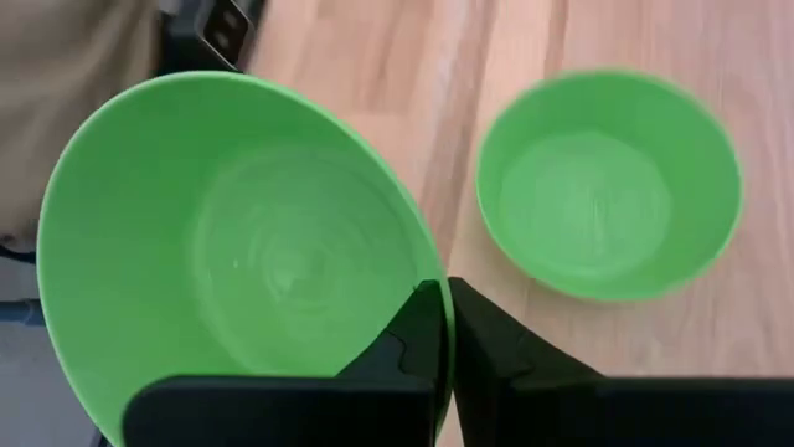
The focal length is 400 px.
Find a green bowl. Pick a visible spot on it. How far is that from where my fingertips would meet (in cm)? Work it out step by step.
Where the fingertips would meet: pixel (441, 294), depth ≈ 10.9 cm
Green bowl: pixel (611, 178), depth ≈ 22.0 cm
Forward = object depth - fingertip depth = 22.0 - 10.9 = 11.1 cm
Right of the fingertips ≈ 10.5 cm
Down from the fingertips ≈ -4.5 cm
Distance = sqrt(forward^2 + right^2 + down^2) = sqrt(11.1^2 + 10.5^2 + (-4.5)^2) = 15.9 cm
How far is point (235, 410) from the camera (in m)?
0.036
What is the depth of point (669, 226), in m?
0.205
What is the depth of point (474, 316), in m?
0.082
